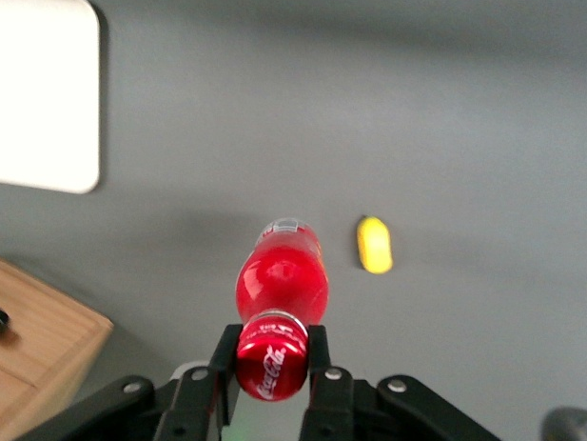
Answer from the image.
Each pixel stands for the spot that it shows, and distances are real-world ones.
[request] I'd like to know the distance between point [152, 316] and point [21, 172].
[reply] Around 0.293 metres.
[request] I'd like to know the distance between point [176, 241] and point [107, 199].
[reply] Around 0.120 metres.
[request] I'd like to know the distance between point [184, 140] and point [251, 100].
[reply] Around 0.113 metres.
[request] Give the depth of point [107, 199] relative to the camera.
[reply] Around 0.552 metres.
[request] Could you estimate how far point [184, 140] is from the camera?
[reply] Around 0.527 metres.
[request] Ranking point [176, 241] and point [132, 18] by distance from the camera, which comes out farther?
[reply] Point [176, 241].
[request] Camera-to-point [152, 316] range?
[reply] Around 0.604 metres.
[request] Depth of point [21, 172] from the viewer?
[reply] Around 0.538 metres.
